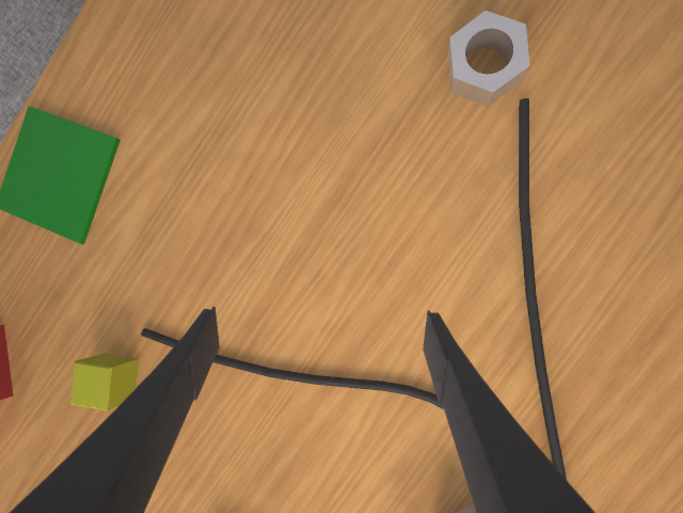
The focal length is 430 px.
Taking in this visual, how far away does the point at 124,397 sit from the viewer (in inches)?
10.63

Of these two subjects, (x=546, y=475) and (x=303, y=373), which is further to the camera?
(x=303, y=373)

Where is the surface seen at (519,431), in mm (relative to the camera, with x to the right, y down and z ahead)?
(41, 40, 98)

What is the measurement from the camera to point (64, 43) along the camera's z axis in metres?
0.300

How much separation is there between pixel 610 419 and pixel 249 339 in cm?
20.8

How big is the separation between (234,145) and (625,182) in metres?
0.228

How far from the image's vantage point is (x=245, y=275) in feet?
0.883

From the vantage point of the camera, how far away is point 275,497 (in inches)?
10.28

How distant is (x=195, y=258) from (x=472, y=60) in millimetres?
207

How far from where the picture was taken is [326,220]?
0.854ft

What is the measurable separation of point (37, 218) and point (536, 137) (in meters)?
0.326

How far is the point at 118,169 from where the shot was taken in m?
0.289

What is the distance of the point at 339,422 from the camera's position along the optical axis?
0.255 m

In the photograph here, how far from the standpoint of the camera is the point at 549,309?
0.235 metres

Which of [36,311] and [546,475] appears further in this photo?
[36,311]

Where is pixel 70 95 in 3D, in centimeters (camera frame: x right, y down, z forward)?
(-18.9, -11.2, 29.8)

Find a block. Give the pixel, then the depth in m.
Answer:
[104, 381], 0.256 m

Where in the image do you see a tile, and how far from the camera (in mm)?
(57, 174), 293 mm

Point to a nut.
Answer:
[496, 40]
